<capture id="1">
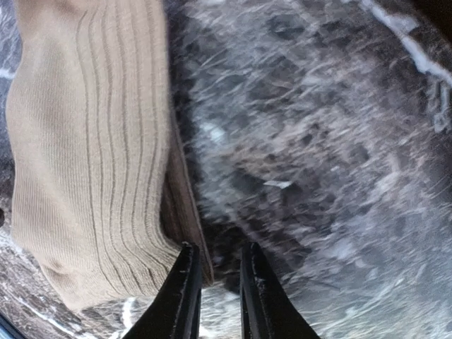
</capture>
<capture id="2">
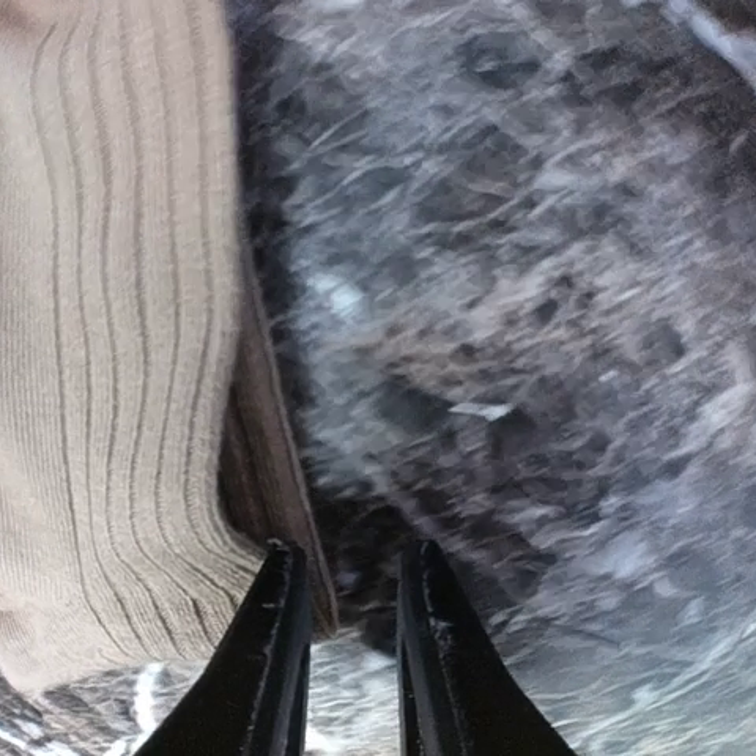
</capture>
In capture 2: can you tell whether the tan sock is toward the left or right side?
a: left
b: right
a
